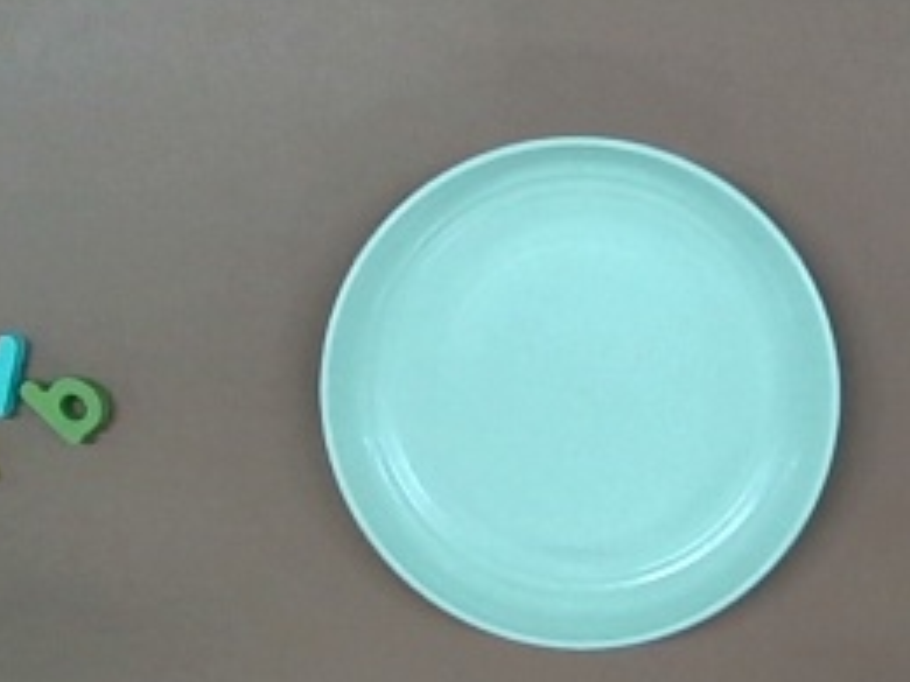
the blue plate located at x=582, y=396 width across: 19.7 cm
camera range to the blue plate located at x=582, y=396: 53.9 cm
